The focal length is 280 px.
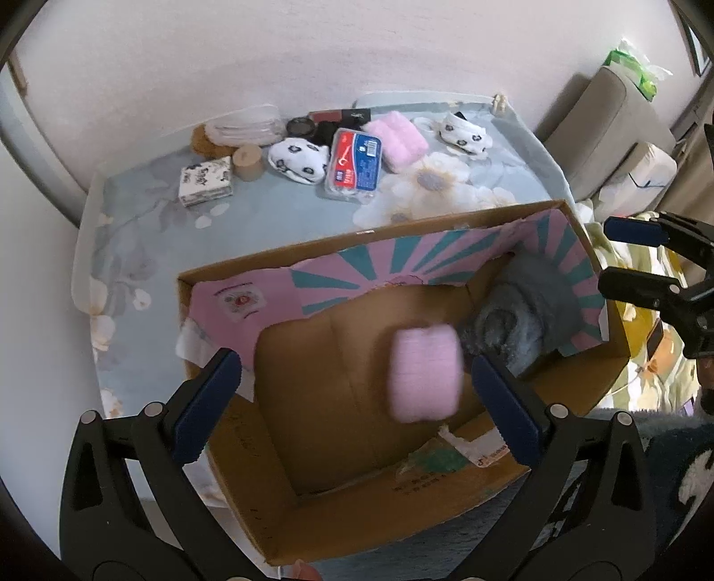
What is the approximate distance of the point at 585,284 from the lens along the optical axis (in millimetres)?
194

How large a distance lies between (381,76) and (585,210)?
0.573 meters

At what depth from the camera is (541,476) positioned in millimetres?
41

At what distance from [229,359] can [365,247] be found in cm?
10.4

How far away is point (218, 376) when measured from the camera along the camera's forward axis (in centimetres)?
8.7

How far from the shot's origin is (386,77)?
0.271 metres

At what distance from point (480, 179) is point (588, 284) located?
7.85 inches

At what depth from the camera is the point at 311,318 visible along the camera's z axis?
24.1 centimetres

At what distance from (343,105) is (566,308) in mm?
350

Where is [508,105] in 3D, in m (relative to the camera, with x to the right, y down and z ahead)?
(0.257, -0.315, 0.336)

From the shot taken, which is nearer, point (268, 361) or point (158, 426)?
point (158, 426)

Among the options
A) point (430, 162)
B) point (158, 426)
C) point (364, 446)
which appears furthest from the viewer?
point (430, 162)

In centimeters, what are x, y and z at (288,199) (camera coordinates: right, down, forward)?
(-7.1, -9.4, 26.8)

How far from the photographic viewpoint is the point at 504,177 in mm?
333

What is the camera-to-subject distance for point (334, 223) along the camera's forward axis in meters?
0.268

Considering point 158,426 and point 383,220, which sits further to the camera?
point 383,220

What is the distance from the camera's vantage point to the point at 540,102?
1.194 feet

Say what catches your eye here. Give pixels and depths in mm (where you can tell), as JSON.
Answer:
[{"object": "cardboard box", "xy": [276, 526]}, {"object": "desk", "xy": [147, 214], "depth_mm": 236}]
